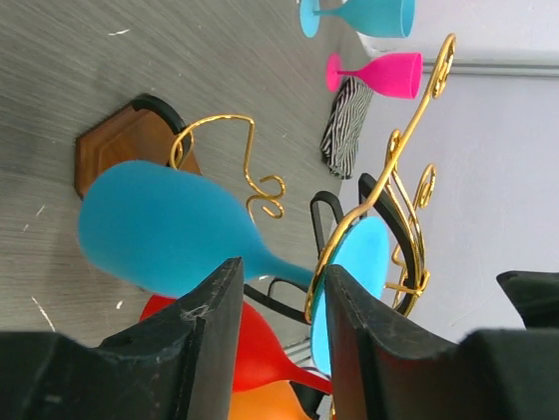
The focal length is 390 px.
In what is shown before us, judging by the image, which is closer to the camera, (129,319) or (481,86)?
(129,319)

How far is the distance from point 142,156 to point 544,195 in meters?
0.819

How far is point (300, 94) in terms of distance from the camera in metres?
0.684

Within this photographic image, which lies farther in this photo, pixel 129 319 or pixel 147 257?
pixel 129 319

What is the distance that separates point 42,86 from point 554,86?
965mm

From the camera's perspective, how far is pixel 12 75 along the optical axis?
0.954ft

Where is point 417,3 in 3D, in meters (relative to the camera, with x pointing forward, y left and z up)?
(0.758, -0.270, 0.402)

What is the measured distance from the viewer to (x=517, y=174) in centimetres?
84.3

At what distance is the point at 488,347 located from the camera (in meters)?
0.035

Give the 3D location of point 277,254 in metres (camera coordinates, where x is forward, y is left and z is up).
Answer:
(0.719, 0.004, -0.082)

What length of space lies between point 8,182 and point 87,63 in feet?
0.392

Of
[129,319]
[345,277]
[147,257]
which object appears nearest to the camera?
[345,277]

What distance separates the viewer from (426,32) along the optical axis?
0.844 meters

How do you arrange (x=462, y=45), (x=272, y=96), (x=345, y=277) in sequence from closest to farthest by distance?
(x=345, y=277) < (x=272, y=96) < (x=462, y=45)

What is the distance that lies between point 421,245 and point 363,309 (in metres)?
0.213

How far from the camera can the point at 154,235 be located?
0.201m

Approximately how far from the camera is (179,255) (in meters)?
0.197

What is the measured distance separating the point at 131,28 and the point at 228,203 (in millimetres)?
253

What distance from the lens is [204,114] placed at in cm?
47.9

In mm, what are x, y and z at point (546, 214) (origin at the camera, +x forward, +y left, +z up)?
(807, -565, -10)

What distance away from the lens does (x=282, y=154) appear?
670 millimetres

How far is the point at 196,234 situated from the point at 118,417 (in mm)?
153
